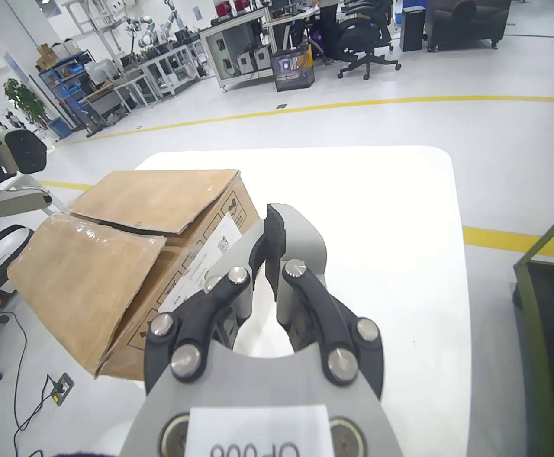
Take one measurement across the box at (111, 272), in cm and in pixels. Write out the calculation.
Actual size ≈ 23.5 cm
Edges: (61, 343), (185, 170)
Size in pixels = √((185 − 61)² + (343 − 170)²) = 213 px
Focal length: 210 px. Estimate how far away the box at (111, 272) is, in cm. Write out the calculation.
Distance from the camera = focal length × actual size / size in pixels = 210 × 23.5 / 213 = 23.2 cm
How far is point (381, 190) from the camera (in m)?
0.387
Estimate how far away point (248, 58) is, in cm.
289.9
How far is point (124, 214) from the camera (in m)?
0.262
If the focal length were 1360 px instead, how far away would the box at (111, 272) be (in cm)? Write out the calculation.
Distance from the camera = focal length × actual size / size in pixels = 1360 × 23.5 / 213 = 150.0 cm
